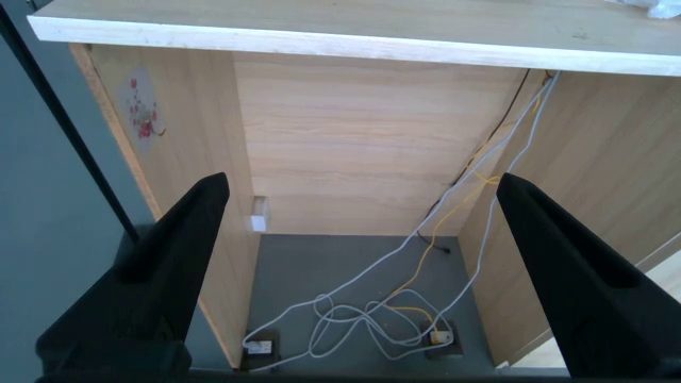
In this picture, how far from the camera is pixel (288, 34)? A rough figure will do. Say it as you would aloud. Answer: twenty-three centimetres
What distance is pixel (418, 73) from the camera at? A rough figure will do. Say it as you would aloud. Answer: eighty-six centimetres
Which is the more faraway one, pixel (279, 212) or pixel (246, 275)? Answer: pixel (279, 212)
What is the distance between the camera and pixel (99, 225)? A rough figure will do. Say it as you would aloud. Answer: one hundred seventeen centimetres
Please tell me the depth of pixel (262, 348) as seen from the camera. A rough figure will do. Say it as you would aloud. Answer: one hundred six centimetres
